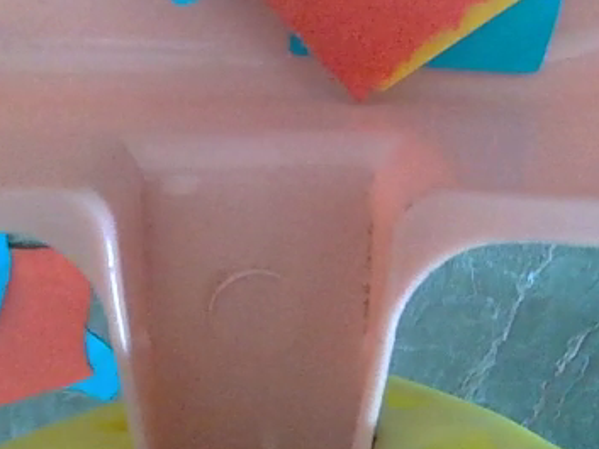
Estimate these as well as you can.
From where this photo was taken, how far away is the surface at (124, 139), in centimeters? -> In camera coordinates, the surface at (124, 139) has a depth of 6.3 cm.
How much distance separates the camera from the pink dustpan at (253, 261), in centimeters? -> The camera is separated from the pink dustpan at (253, 261) by 6.5 cm.
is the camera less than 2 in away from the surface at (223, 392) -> No
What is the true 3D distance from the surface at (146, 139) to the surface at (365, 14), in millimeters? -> Measured point to point, the surface at (146, 139) and the surface at (365, 14) are 28 mm apart.
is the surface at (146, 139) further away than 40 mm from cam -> Yes
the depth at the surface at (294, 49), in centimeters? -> From the lens, the surface at (294, 49) is about 7.7 cm away.
